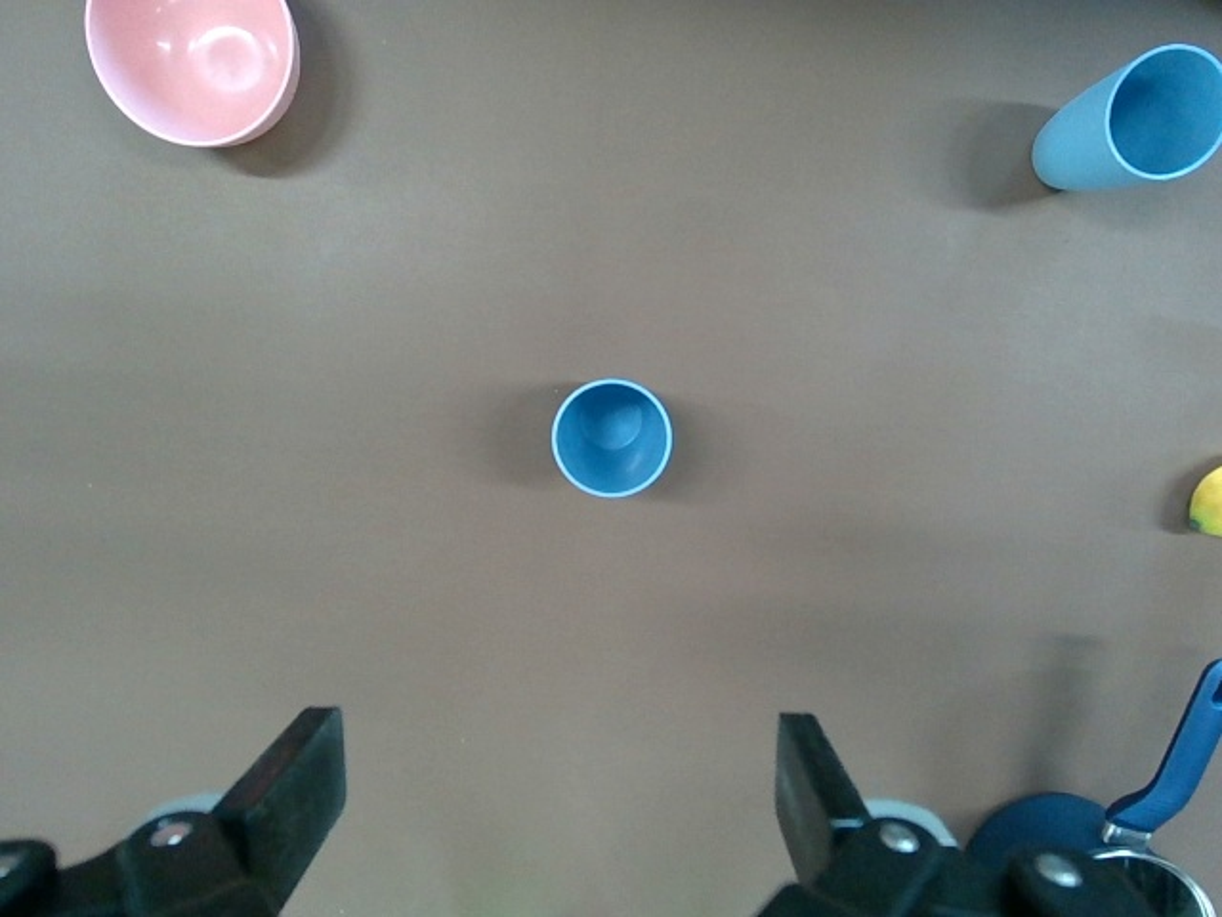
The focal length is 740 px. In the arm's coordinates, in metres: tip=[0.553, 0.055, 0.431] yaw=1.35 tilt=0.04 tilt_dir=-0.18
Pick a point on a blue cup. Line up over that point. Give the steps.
Blue cup: pixel (613, 438)
Spot straight below the gripper: (595, 462)
Error right in the picture ~ 0.015 m
Error up in the picture ~ 0.013 m
Picture right, in the arm's axes = (cos(yaw), sin(yaw)) = (cos(1.35), sin(1.35)) = (0.219, 0.976)
Picture up, in the arm's axes = (-sin(yaw), cos(yaw)) = (-0.976, 0.219)
Move = error right * picture right + error up * picture up = 0.015 * (0.219, 0.976) + 0.013 * (-0.976, 0.219) = (-0.009, 0.017) m
Target = tip + move = (0.553, 0.055) + (-0.009, 0.017) = (0.544, 0.072) m
Distance to move = sqrt((-0.009)**2 + 0.017**2) = 0.019 m
Lined up to begin with (within 0.02 m)? 0.019 < 0.02, so yes
